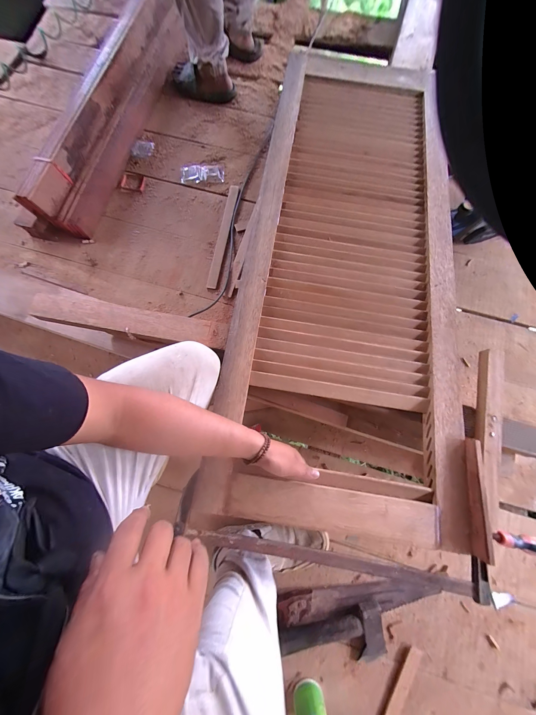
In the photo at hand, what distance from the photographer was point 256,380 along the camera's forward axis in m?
0.496

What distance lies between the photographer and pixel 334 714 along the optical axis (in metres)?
0.519

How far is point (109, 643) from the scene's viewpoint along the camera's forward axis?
14.5cm

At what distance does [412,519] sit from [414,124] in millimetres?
1041

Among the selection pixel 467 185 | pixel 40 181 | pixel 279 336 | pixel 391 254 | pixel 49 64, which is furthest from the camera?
pixel 49 64

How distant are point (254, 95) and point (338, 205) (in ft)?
2.340

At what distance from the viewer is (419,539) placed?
16.28 inches

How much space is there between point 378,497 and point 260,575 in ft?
0.850

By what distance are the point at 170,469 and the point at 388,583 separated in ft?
1.989

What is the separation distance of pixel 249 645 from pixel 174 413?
30.4 centimetres

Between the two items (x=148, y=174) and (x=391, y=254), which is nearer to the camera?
(x=391, y=254)

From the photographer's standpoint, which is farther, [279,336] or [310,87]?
[310,87]

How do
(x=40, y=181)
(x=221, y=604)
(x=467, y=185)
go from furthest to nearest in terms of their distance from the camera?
(x=467, y=185) > (x=40, y=181) > (x=221, y=604)

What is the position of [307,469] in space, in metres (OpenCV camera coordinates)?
(0.070, 0.199, 0.419)

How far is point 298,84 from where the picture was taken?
72.3cm

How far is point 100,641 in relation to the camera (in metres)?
0.145

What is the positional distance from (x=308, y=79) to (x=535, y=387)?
114.8 centimetres

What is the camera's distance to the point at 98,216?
0.787m

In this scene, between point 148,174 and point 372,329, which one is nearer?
point 372,329

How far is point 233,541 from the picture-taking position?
0.413 meters

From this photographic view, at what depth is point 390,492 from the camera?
0.439 meters

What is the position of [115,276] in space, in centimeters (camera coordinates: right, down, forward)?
(-47.7, -25.5, 73.6)

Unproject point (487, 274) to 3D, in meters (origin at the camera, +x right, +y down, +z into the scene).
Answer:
(0.698, -0.264, 0.748)
